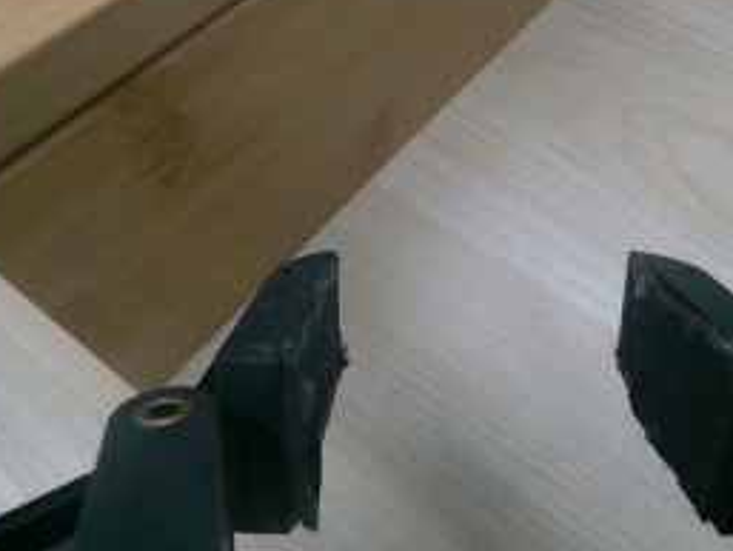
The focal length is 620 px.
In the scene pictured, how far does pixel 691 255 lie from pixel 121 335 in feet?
0.458

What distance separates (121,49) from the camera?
0.090 metres

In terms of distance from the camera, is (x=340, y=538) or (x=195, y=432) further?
(x=340, y=538)

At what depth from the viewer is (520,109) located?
0.186 metres

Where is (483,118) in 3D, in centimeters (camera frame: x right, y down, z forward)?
(3.6, -4.8, 18.5)

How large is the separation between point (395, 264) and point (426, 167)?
0.109 feet

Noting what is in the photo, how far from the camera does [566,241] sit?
0.532ft

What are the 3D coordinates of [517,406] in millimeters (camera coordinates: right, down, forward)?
(35, 30, 142)

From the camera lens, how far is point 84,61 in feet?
0.283

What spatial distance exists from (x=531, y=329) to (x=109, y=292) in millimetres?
94

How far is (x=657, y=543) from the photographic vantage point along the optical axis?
0.126 metres

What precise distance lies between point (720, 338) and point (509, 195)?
10.5 cm

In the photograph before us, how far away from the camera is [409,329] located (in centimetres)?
15.3

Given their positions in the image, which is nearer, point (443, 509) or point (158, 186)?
point (158, 186)

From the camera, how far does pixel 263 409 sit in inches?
2.76

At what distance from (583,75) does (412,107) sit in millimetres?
63

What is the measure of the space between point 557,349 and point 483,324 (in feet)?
0.062

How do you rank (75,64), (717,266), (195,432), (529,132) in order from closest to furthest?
(195,432) < (75,64) < (717,266) < (529,132)

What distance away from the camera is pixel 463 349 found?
0.149m

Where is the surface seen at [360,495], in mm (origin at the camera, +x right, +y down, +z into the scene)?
(-1, 47, 135)

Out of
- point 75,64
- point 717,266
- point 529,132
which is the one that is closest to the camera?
point 75,64

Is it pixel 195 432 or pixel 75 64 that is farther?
pixel 75 64

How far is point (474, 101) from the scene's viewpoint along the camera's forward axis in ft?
0.618
